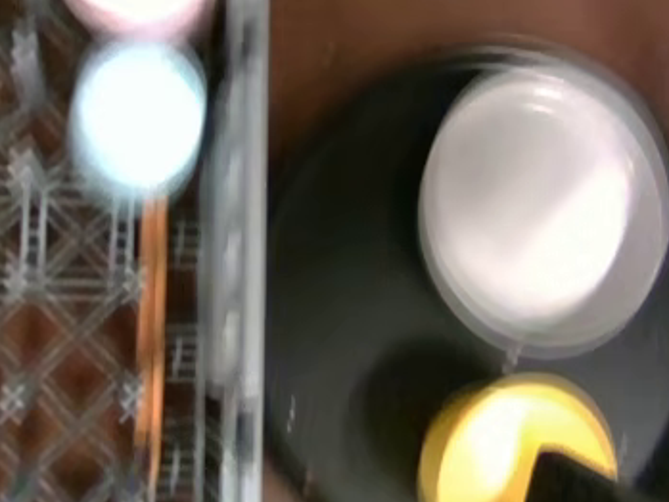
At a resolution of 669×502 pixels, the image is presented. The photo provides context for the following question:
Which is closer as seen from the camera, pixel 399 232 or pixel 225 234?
pixel 225 234

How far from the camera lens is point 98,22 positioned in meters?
0.286

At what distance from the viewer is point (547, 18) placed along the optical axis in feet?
1.584

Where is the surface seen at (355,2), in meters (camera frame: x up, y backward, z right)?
(0.166, -0.428, 0.012)

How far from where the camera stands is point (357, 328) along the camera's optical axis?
1.349 feet

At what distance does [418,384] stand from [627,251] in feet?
0.603

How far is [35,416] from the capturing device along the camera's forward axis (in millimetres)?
329

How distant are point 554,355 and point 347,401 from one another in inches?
6.15

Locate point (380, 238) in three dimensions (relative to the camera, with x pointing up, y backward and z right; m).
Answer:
(0.008, -0.421, 0.028)

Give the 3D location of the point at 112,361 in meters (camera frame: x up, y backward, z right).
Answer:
(-0.064, -0.347, -0.130)

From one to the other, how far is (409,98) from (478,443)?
0.235m

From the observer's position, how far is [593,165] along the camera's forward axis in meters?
0.480

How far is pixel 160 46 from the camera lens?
0.868ft

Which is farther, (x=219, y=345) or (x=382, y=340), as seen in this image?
(x=382, y=340)

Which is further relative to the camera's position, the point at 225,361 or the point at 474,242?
the point at 474,242

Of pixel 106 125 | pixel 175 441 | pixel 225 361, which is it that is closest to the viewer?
pixel 106 125

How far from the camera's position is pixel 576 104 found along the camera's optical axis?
46.8 cm

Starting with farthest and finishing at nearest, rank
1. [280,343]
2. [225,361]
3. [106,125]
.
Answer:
[280,343]
[225,361]
[106,125]

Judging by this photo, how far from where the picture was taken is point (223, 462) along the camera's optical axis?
0.311m

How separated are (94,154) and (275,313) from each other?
168 millimetres

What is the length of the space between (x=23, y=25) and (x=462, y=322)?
1.098 ft

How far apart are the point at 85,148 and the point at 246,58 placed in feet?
0.308

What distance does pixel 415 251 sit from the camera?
0.429m
